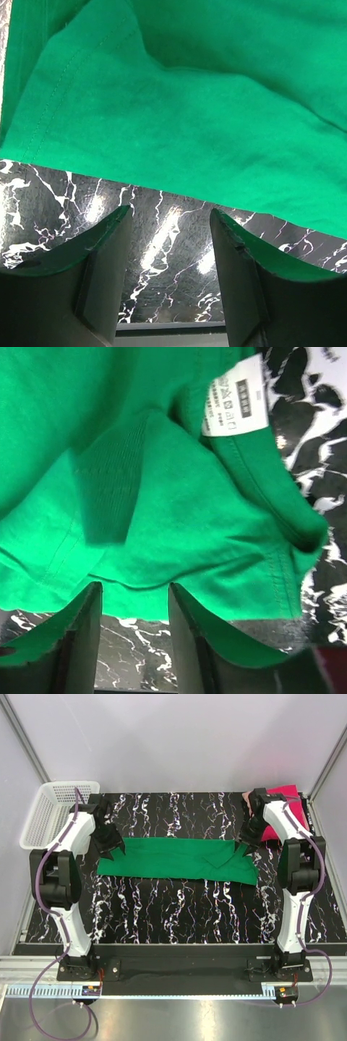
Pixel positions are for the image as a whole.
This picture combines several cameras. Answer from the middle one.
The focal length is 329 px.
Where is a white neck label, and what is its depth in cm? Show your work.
Location: (235, 402)
Edges: (206, 399), (264, 393)
Apparent size = √((264 - 206)² + (399 - 393)²) = 58 px
Real size ≈ 2.2 cm
Distance = focal length · real size / apparent size = 329 · 2.2 / 58 = 12.5 cm
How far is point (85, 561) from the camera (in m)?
0.196
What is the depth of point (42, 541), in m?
0.190
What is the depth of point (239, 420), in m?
0.137
